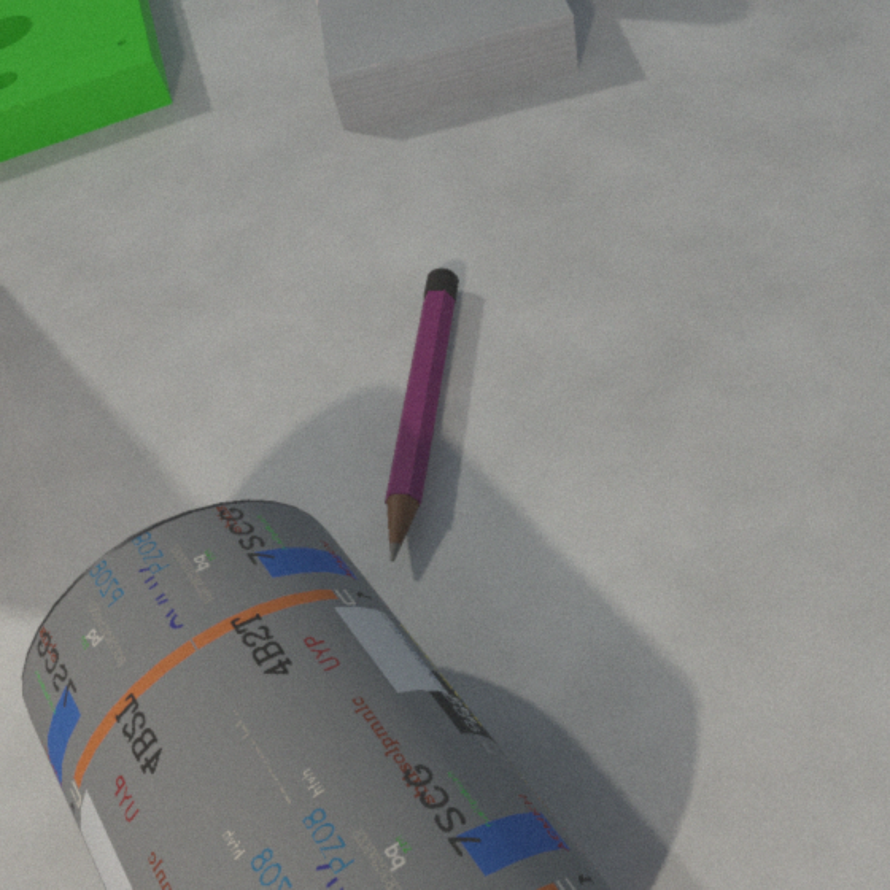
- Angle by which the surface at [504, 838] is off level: 46 deg
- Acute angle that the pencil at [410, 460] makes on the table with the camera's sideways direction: 83 deg
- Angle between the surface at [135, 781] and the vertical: 59 deg
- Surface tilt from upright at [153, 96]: 0 deg
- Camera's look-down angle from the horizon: 51 deg
